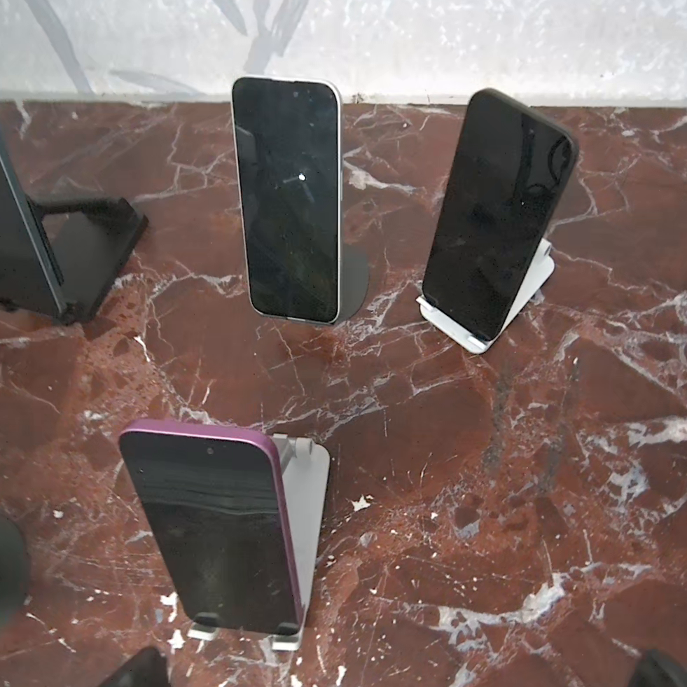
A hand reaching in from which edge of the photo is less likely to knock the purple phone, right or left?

right

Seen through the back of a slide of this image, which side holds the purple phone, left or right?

right

